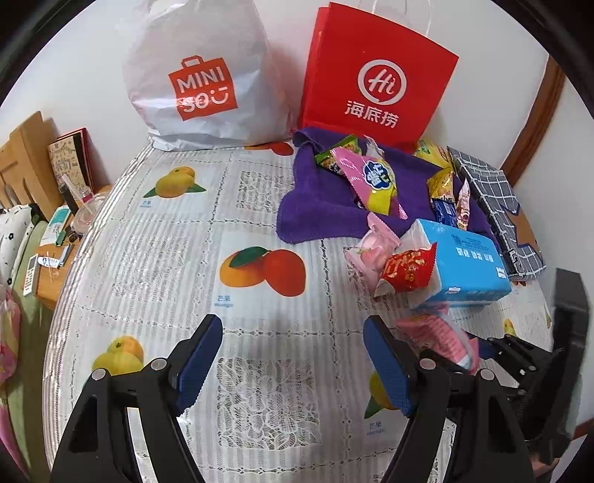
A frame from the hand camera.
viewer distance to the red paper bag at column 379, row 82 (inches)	10
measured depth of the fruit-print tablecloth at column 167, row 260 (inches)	8
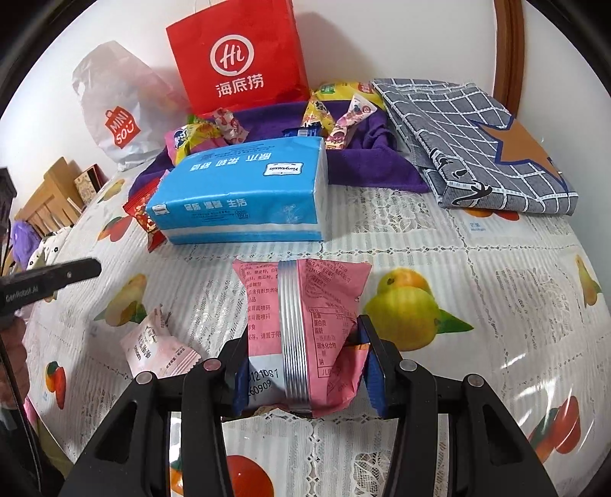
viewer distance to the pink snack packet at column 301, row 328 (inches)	3
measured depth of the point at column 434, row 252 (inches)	7
